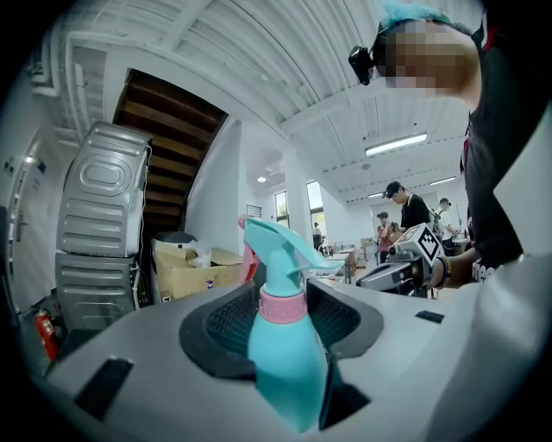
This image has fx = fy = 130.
Quick check: how far is the pink collar at (281, 304) from pixel (359, 110) (metres)? Reply in plain English. Answer: Roughly 2.46 m.
ok so the pink collar at (281, 304) and pixel (169, 221), which one is further away from the camera in this shot
Reply in plain English. Answer: The farther one is pixel (169, 221).
Using depth, how far is pixel (157, 188) from pixel (188, 167) (metres)? Reply in plain English. Answer: My estimate is 0.63 m.
Which has the larger distance to the camera, pixel (367, 202) or pixel (210, 196)? Reply in plain English. Answer: It would be pixel (367, 202).
Tell me: pixel (157, 188) or pixel (370, 200), which is nearer the camera? Reply in plain English. Answer: Pixel (157, 188), it seems.
